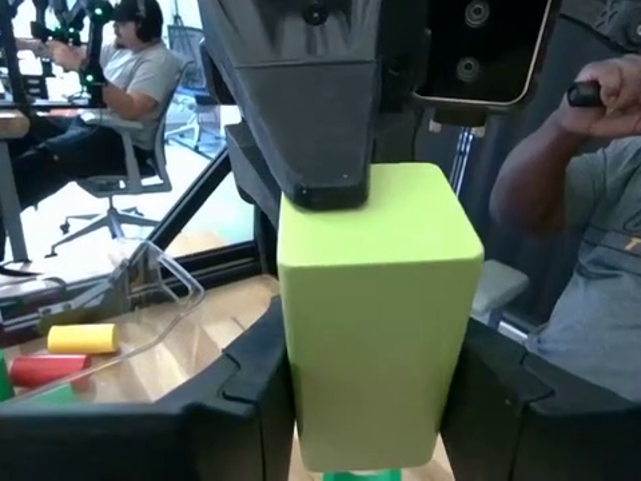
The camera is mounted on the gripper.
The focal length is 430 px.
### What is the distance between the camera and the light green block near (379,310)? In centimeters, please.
7.2 centimetres

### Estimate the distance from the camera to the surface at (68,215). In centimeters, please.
248.3 centimetres

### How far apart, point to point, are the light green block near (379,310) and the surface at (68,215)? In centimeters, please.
282.7 centimetres

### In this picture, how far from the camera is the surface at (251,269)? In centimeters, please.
62.7 centimetres

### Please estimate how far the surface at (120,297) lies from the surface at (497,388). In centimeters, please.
52.3 centimetres

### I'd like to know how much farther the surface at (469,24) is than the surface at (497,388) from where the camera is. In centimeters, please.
8.3 centimetres

